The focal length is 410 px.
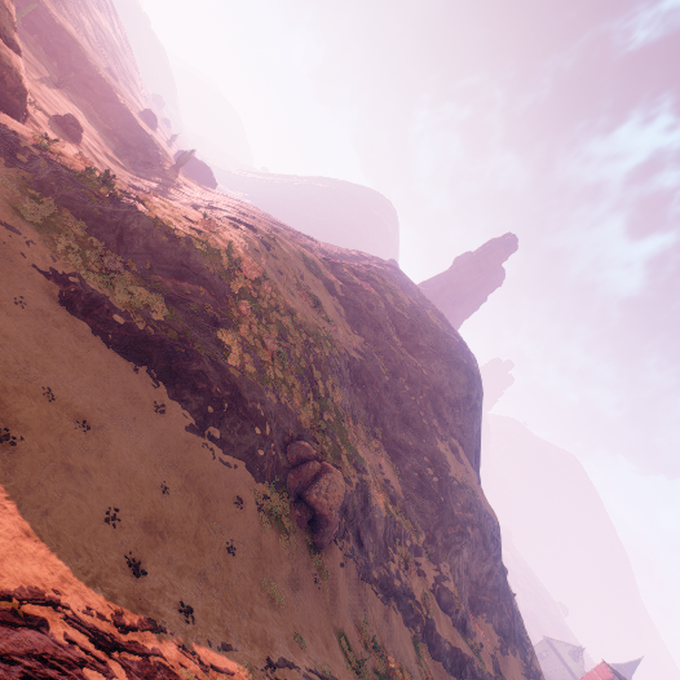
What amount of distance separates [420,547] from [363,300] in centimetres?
2735

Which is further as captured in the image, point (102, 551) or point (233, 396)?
point (233, 396)

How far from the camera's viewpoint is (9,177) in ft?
58.7

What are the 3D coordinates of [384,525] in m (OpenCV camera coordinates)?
(3.13, 13.16, 29.93)

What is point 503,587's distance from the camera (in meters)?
46.9

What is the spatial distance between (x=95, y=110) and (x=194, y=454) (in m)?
61.4

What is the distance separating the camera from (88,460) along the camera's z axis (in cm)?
1246

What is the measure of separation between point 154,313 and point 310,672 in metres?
16.0

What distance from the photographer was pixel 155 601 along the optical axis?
10.8m

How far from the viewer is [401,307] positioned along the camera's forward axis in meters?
59.5

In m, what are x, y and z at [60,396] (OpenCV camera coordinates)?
(-9.07, 1.81, 13.16)

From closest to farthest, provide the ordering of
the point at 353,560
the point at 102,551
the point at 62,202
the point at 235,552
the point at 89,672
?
the point at 89,672
the point at 102,551
the point at 235,552
the point at 62,202
the point at 353,560

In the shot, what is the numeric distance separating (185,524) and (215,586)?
89.7 inches

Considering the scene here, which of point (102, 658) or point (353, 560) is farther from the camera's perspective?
point (353, 560)

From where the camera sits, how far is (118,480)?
515 inches

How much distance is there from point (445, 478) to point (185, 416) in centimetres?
3179

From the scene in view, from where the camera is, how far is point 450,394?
5400cm

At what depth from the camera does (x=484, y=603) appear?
43692 millimetres

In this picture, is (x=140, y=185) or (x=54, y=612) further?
(x=140, y=185)

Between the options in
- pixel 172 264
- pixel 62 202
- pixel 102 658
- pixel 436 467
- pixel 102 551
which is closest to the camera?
pixel 102 658

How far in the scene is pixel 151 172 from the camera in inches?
2145

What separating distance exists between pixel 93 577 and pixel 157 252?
16667 mm

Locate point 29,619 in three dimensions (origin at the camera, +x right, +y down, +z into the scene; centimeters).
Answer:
(-542, 486, 716)
